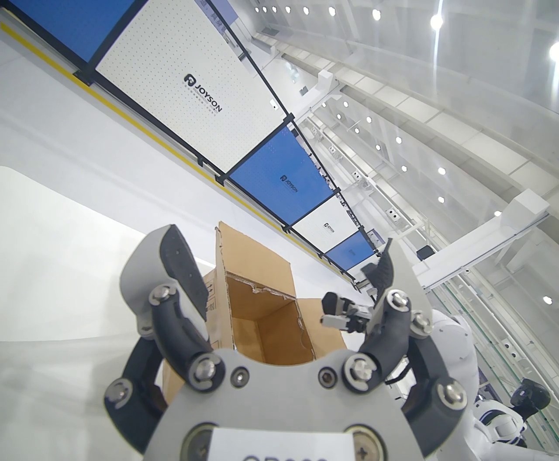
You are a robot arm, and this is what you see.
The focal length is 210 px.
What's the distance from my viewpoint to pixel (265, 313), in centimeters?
64.0 cm.
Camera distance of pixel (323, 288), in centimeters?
370.0 cm.
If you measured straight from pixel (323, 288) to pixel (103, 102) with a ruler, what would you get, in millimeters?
3678 mm.
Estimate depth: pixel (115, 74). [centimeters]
160.7 cm.
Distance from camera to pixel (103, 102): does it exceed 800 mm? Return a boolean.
True
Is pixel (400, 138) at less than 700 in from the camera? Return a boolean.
True
